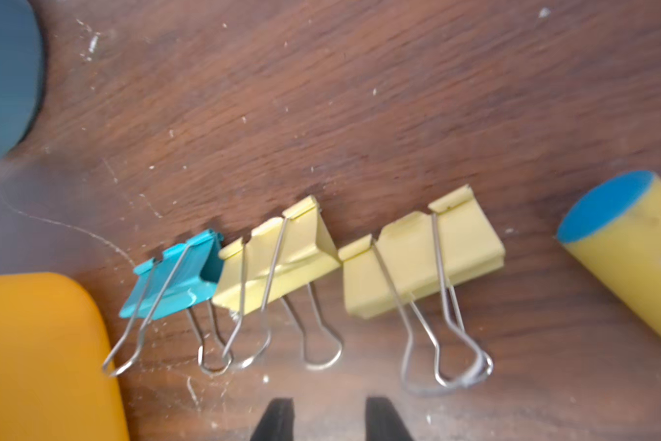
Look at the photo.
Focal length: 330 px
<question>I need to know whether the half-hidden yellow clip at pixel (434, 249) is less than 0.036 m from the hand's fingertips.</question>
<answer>No.</answer>
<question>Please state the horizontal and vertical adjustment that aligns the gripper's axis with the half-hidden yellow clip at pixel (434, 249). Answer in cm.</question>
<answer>right 3.6, up 3.8</answer>
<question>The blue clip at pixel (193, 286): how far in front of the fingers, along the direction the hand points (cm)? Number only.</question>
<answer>4.9</answer>
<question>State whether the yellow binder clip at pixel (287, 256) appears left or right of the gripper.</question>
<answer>left</answer>
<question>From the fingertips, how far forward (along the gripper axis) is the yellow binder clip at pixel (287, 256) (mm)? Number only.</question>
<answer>44</answer>
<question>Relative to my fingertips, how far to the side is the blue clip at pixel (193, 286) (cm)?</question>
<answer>left 5.1</answer>
